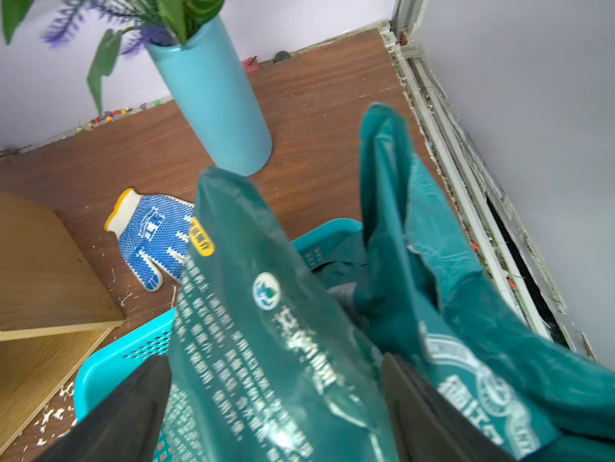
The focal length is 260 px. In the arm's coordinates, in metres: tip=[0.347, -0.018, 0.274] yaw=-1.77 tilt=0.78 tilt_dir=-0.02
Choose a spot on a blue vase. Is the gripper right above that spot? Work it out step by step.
Blue vase: pixel (201, 69)
Where the gripper would land: (281, 361)
Offset right in the image ~ -0.079 m
Offset up in the image ~ 0.222 m
Image right, in the arm's axes = (cos(yaw), sin(yaw)) = (cos(-1.77), sin(-1.77)) = (-0.198, -0.980)
Image up, in the arm's axes = (-sin(yaw), cos(yaw)) = (0.980, -0.198)
Move = offset right * image right + offset up * image up = -0.079 * (-0.198, -0.980) + 0.222 * (0.980, -0.198) = (0.233, 0.033) m
Target = tip + move = (0.347, -0.018) + (0.233, 0.033) = (0.580, 0.015) m
Distance to move = sqrt(0.233**2 + 0.033**2) = 0.235 m
Lined up (within 0.02 m)? 0.235 >= 0.02, so no
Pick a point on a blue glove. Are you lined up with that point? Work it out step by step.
Blue glove: pixel (148, 222)
Where the gripper would land: (281, 361)
Offset right in the image ~ -0.249 m
Offset up in the image ~ 0.151 m
Image right, in the arm's axes = (cos(yaw), sin(yaw)) = (cos(-1.77), sin(-1.77)) = (-0.198, -0.980)
Image up, in the arm's axes = (-sin(yaw), cos(yaw)) = (0.980, -0.198)
Move = offset right * image right + offset up * image up = -0.249 * (-0.198, -0.980) + 0.151 * (0.980, -0.198) = (0.197, 0.214) m
Target = tip + move = (0.347, -0.018) + (0.197, 0.214) = (0.544, 0.196) m
Distance to move = sqrt(0.197**2 + 0.214**2) = 0.291 m
Lined up (within 0.02 m)? 0.291 >= 0.02, so no
